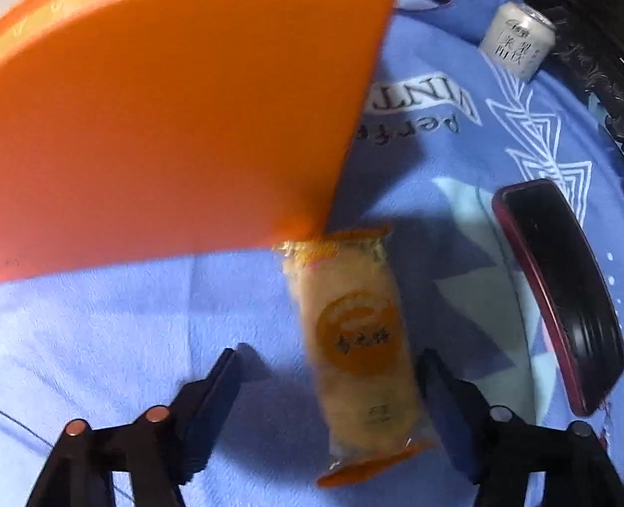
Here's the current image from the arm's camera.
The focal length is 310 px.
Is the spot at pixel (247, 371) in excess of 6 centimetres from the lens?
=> yes
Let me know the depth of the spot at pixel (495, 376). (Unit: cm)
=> about 11.4 centimetres
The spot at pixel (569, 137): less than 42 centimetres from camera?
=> yes
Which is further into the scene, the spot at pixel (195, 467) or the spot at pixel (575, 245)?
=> the spot at pixel (575, 245)
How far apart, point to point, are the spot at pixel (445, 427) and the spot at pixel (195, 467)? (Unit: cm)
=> about 7.7 centimetres
